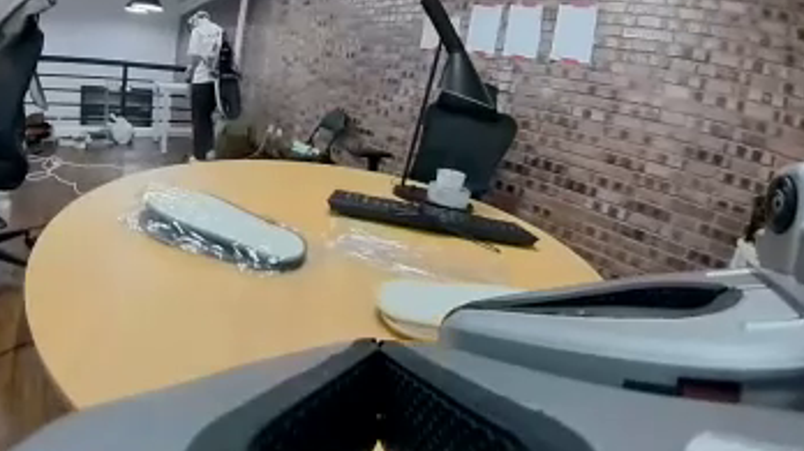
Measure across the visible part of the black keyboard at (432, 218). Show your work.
Physical size ≈ 44.0 cm
Endpoints: (328, 200), (535, 236)
Size in the image = √((535 − 328)² + (236 − 200)²) = 210 px
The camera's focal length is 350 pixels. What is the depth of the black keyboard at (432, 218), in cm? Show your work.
Depth = focal length × physical size ÷ size in the image = 350 × 44.0 ÷ 210 = 73.3 cm
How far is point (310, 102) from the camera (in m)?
3.428
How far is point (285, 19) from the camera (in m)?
3.806
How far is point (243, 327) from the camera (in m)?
0.336
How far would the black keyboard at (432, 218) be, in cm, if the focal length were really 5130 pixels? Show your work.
Depth = focal length × physical size ÷ size in the image = 5130 × 44.0 ÷ 210 = 1074.9 cm
